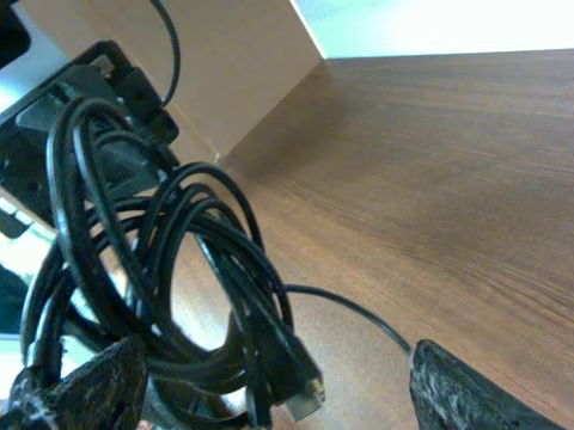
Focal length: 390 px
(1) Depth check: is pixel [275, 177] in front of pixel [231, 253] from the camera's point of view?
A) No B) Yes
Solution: A
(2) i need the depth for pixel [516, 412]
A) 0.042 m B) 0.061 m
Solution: B
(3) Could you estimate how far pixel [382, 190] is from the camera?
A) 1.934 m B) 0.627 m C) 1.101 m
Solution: B
